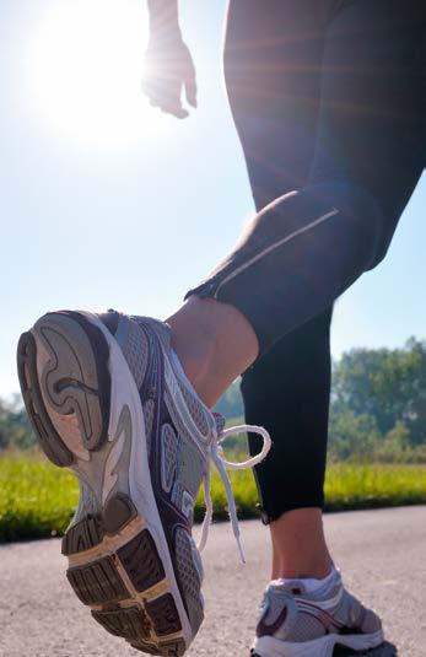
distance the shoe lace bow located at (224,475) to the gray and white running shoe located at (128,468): 106 mm
